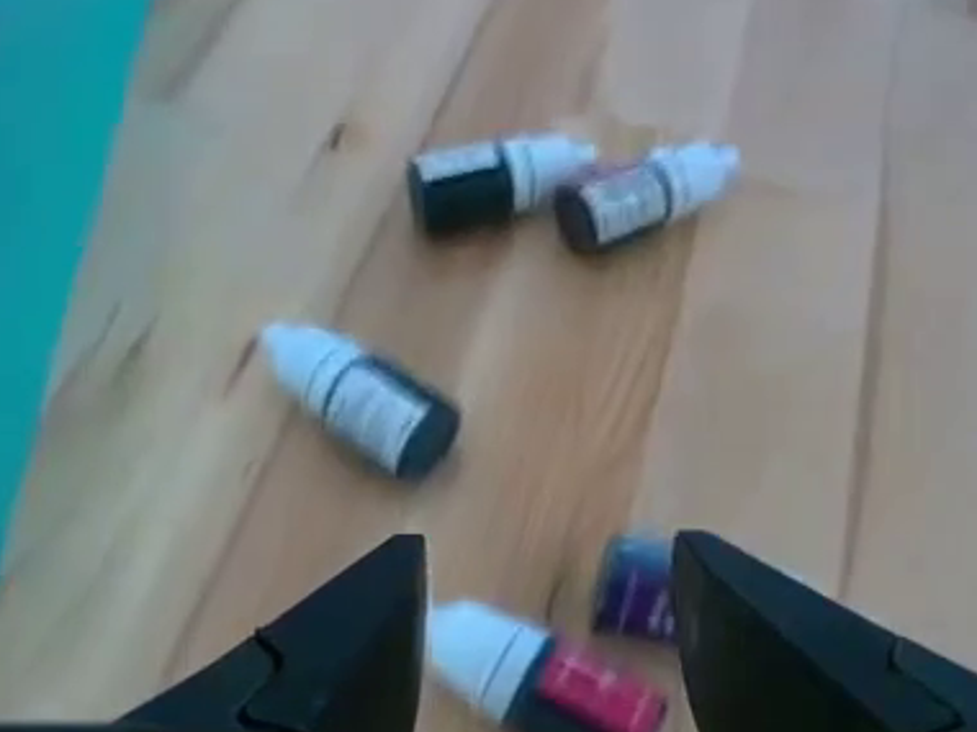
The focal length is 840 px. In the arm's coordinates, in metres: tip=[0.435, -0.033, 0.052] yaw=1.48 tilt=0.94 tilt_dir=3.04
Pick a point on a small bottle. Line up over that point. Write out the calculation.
Small bottle: at (543, 689)
Where the gripper would land: (535, 667)
Error right in the picture ≈ 0.000 m
Error up in the picture ≈ -0.004 m
Picture right, in the arm's axes = (cos(yaw), sin(yaw)) = (cos(1.48), sin(1.48)) = (0.091, 0.996)
Picture up, in the arm's axes = (-sin(yaw), cos(yaw)) = (-0.996, 0.091)
Move = error right * picture right + error up * picture up = 0.000 * (0.091, 0.996) + (-0.004) * (-0.996, 0.091) = (0.004, 0.000) m
Target = tip + move = (0.435, -0.033) + (0.004, 0.000) = (0.439, -0.033) m
Length of the move = sqrt(0.004^2 + 0.000^2) = 0.004 m
Lined up before the move (within 0.02 m)? 0.004 < 0.02, so yes
